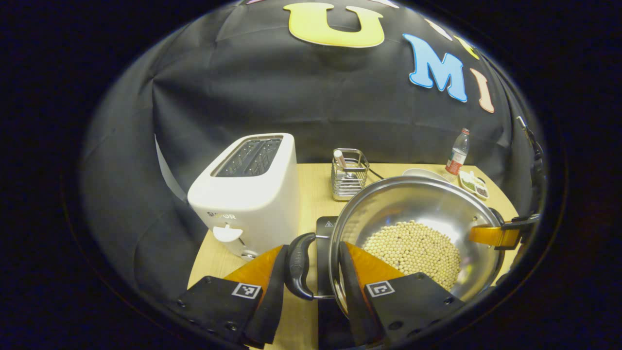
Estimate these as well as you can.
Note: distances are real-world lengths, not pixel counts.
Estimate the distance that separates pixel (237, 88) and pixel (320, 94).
26.2 cm.
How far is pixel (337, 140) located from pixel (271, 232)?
40.7 cm.
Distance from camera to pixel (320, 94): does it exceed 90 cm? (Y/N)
N.
